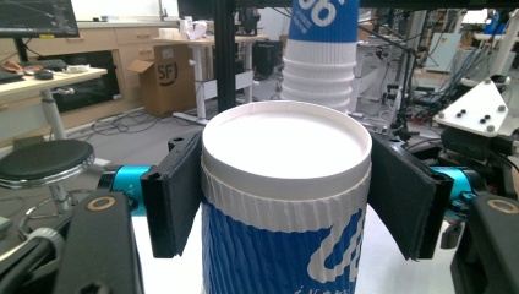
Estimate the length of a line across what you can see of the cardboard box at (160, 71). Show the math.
Real size ~ 62.5 cm
Opposite edges: (158, 45), (165, 115)
Apparent size = sqrt((165 - 158)**2 + (115 - 45)**2) = 70 px
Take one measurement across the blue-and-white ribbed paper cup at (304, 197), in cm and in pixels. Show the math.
Real size ~ 5.1 cm
Opposite edges: (205, 197), (366, 197)
Apparent size = 366 - 205 = 161 px
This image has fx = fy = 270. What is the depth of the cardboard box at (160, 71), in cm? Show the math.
Distance from the camera = focal length * real size / apparent size = 270 * 62.5 / 70 = 241.1 cm
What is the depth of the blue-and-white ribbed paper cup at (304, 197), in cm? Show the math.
Distance from the camera = focal length * real size / apparent size = 270 * 5.1 / 161 = 8.6 cm
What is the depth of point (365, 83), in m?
2.97
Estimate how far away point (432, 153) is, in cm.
31.0
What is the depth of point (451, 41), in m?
4.23
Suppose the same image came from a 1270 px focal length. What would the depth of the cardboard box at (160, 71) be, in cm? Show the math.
Distance from the camera = focal length * real size / apparent size = 1270 * 62.5 / 70 = 1133.9 cm
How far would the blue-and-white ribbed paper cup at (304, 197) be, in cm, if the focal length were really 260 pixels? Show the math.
Distance from the camera = focal length * real size / apparent size = 260 * 5.1 / 161 = 8.2 cm
